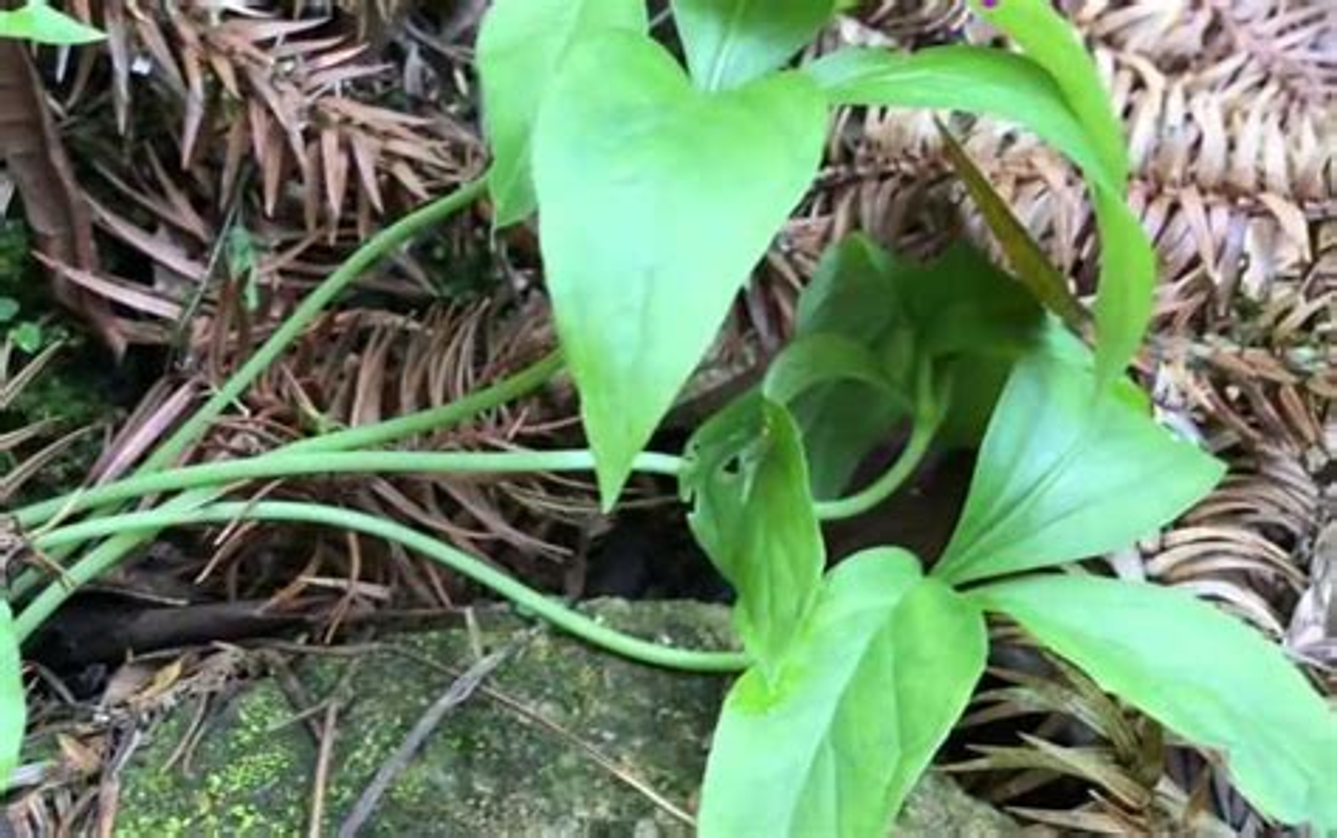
Operator: what depth is the glossy green leaf near (658, 221) at
Round it.
Robot: Relative to the camera, the glossy green leaf near (658, 221) sits at a depth of 48 cm.
Operator: Any idea how far the glossy green leaf near (658, 221) is from the twig near (418, 740)? Round it.
Robot: distance from the glossy green leaf near (658, 221) to the twig near (418, 740) is roughly 17 cm
Operator: Quick check: how far is the flat gray rock near (480, 754) from the curved stem near (376, 531)? Round it.
Robot: The flat gray rock near (480, 754) and the curved stem near (376, 531) sit about 6 cm from each other.
